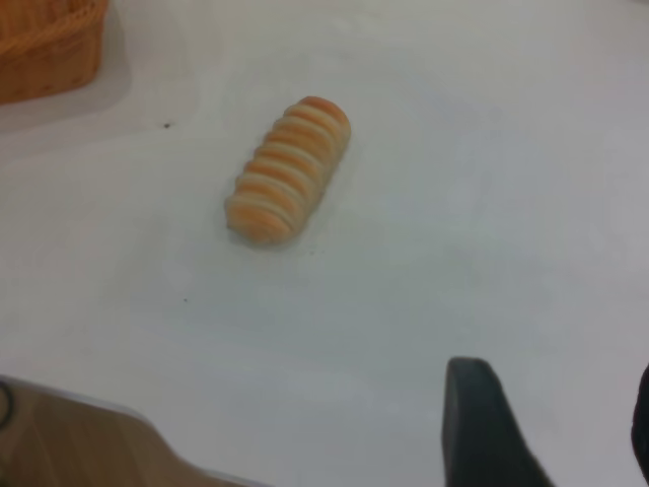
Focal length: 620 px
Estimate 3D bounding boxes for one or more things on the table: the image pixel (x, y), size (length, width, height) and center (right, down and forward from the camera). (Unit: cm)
- bread roll: [275, 195]; [13.8, 6.0, 4.4]; [-2.6, -5.6, 50.3] cm

